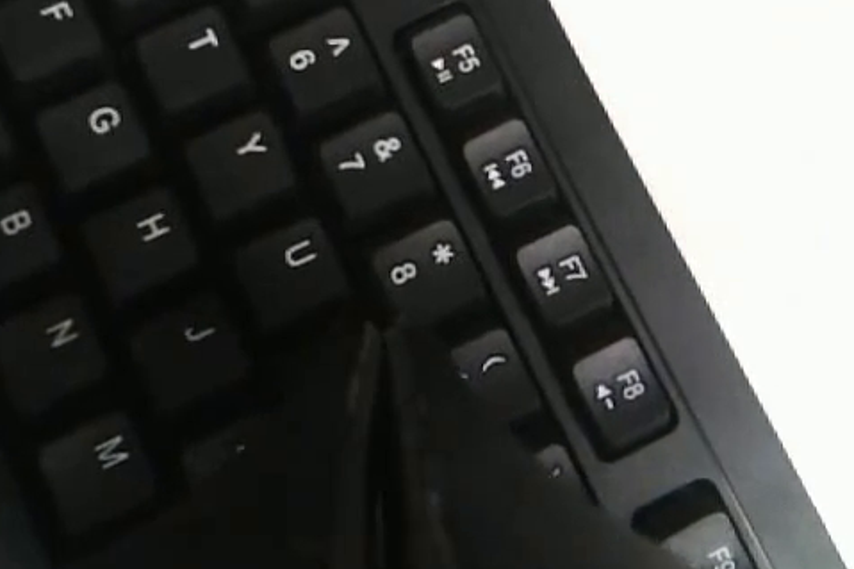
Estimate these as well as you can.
From the end effector fingertips to the key at (2, 239) it is 7cm.
The up/down offset of the keyboard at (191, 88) from the tool axis, in the end effector's frame, is 4cm up.
I need to move sideways to line up with the keyboard, and the move is 3cm left.
Measured from the camera, the keyboard is 14cm away.
